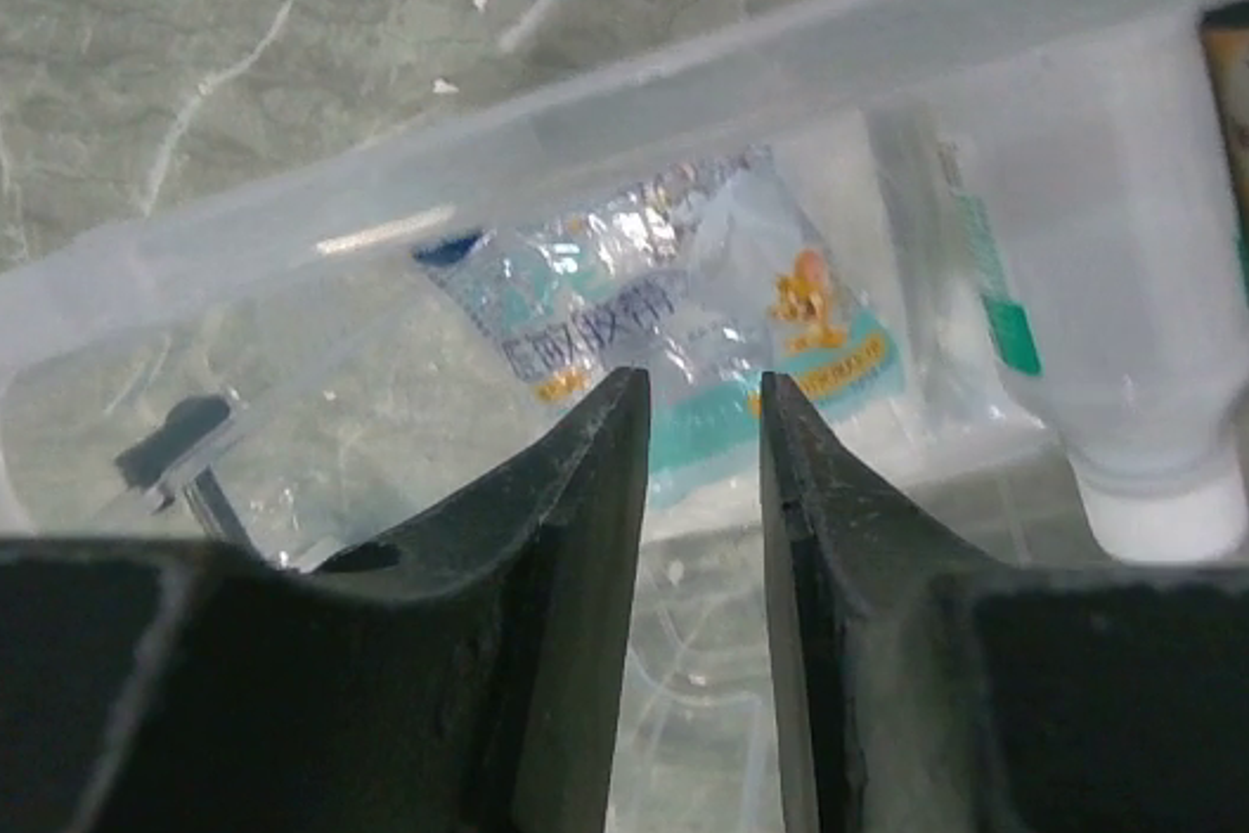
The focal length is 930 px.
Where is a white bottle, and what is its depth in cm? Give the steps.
Location: (1082, 147)
Edges: (991, 332), (1245, 274)
Size in pixels = √((1245 − 991)² + (332 − 274)²) = 261 px
Real size ≈ 4.1 cm
Depth = focal length × real size / size in pixels = 930 × 4.1 / 261 = 14.6 cm
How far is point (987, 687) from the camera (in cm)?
3.3
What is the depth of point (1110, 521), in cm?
17.4
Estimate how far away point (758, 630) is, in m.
0.231
